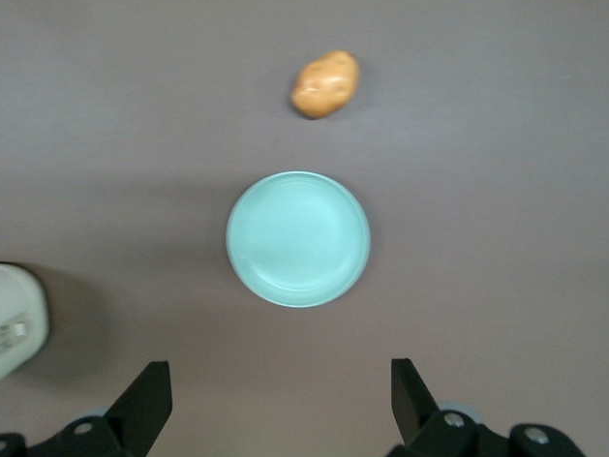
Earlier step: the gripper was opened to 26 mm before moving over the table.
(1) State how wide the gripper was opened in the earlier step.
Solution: The gripper was opened to 26 mm.
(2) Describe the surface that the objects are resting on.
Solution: A plain, smooth grey surface
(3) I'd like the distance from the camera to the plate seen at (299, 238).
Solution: about 0.544 metres
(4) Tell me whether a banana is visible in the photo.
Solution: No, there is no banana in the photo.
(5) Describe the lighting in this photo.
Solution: The lighting is soft and somewhat dim, with faint, diffuse shadows.
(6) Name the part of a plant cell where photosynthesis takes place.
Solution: The chloroplast
